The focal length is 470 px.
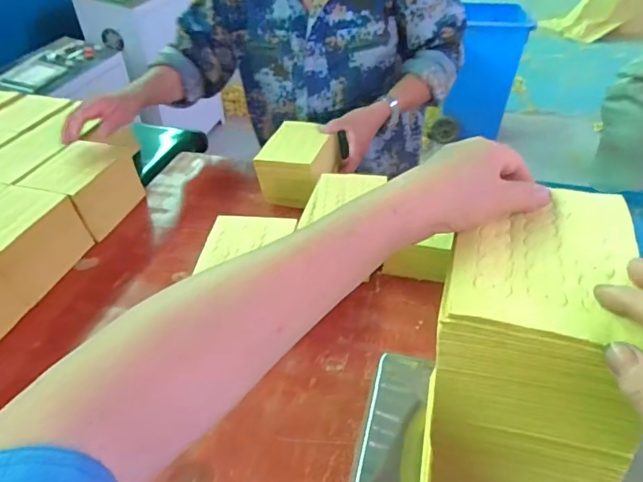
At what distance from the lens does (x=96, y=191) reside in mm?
820

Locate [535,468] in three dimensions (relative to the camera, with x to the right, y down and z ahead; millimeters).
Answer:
(146, 156, 315)

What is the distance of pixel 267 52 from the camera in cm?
100.3

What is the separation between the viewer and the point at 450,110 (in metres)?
2.64

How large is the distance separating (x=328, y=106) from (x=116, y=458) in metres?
0.90

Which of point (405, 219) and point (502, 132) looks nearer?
point (405, 219)

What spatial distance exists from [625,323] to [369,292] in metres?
0.48

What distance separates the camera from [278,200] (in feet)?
2.90

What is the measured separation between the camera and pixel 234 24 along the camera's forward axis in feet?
3.30

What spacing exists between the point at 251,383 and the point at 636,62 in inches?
100.28

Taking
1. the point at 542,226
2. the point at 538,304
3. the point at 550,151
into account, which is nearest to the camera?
the point at 538,304

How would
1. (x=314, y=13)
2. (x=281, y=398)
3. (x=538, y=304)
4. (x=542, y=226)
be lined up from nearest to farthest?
(x=538, y=304), (x=542, y=226), (x=281, y=398), (x=314, y=13)

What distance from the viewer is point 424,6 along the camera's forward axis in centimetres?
93.0

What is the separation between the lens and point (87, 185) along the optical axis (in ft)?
2.62

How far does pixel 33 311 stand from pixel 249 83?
667 millimetres

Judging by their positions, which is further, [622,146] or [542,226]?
[622,146]

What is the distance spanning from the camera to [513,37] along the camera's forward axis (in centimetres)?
228.3

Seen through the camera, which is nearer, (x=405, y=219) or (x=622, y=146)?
(x=405, y=219)

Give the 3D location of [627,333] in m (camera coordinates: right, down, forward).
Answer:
(0.169, 0.051, 0.253)

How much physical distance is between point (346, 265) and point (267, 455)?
1.155 feet

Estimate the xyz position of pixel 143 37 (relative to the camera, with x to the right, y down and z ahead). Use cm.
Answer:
(-82.2, -94.3, 217.2)

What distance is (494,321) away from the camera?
0.27 meters

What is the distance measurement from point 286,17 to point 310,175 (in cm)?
38.6
